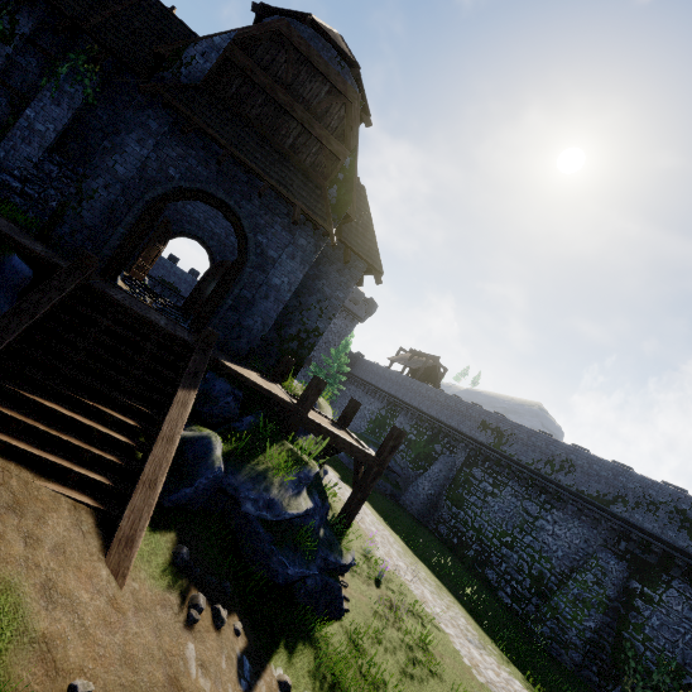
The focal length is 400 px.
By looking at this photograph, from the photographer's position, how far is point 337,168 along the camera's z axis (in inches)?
495

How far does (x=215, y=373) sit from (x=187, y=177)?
553 cm

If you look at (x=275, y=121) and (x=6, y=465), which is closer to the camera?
(x=6, y=465)

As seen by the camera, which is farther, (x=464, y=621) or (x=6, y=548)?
(x=464, y=621)

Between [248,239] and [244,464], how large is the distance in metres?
6.60

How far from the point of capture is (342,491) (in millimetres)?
24561

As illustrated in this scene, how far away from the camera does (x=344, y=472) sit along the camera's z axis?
31246 millimetres

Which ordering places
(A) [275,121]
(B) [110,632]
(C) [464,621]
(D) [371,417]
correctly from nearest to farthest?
(B) [110,632] → (A) [275,121] → (C) [464,621] → (D) [371,417]

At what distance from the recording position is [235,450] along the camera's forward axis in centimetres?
843

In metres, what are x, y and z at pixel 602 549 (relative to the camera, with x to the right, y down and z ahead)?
(13.81, 11.00, 23.09)

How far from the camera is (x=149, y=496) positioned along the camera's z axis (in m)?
5.91

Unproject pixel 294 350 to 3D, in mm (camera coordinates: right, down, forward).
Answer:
(-2099, 154, 16103)

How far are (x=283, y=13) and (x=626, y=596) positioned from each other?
100ft

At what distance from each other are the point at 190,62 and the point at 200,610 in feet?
41.2

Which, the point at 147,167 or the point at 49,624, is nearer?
the point at 49,624

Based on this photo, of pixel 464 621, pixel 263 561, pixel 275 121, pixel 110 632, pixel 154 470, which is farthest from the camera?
pixel 464 621

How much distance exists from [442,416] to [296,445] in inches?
1144

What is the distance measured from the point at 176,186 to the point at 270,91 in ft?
13.0

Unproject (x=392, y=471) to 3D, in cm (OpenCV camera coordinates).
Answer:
(383, 1075, 3541)

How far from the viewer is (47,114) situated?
11594 millimetres

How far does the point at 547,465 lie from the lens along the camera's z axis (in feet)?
89.9

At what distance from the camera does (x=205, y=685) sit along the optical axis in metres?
5.32

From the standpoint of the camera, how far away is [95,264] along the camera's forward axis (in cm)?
835
